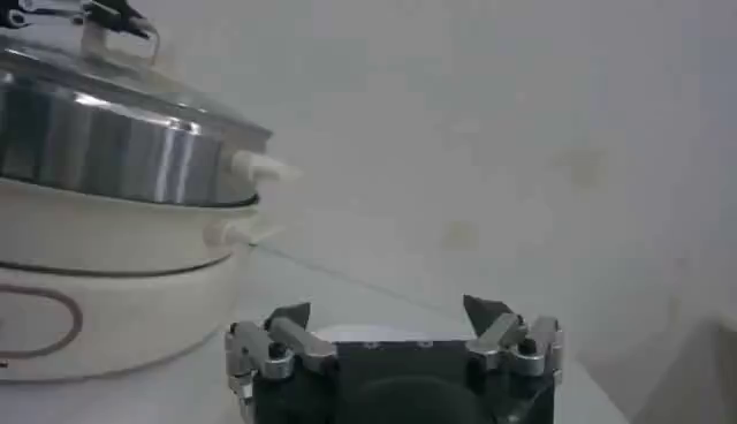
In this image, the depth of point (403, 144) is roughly 651 millimeters.
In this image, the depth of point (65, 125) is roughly 227 millimeters.
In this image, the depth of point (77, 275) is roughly 254 millimeters.
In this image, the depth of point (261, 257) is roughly 673 millimeters.
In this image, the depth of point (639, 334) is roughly 635 millimeters.
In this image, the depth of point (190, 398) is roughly 297 millimeters.
